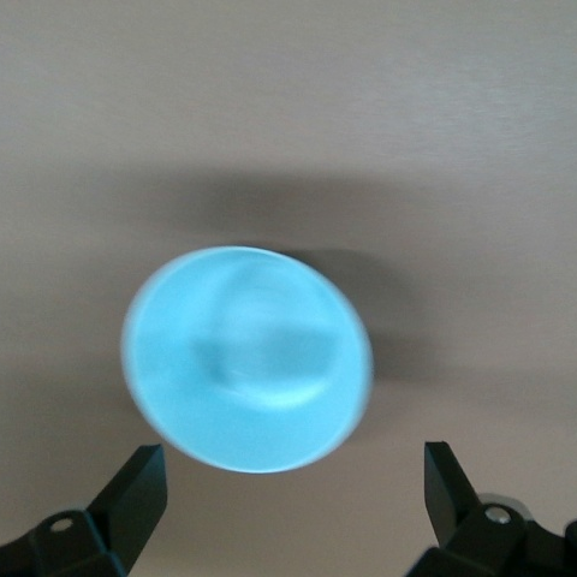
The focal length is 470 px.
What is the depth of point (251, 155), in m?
0.248
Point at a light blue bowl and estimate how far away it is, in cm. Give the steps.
Position in the image: (247, 351)
Edges: (246, 248), (246, 471)
Apparent span = 471 - 248 = 223 px
Physical span ≈ 12.1 cm
Depth = focal length * physical span / apparent span = 470 * 12.1 / 223 = 25.5 cm
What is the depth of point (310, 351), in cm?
27.0
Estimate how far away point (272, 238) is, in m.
0.258
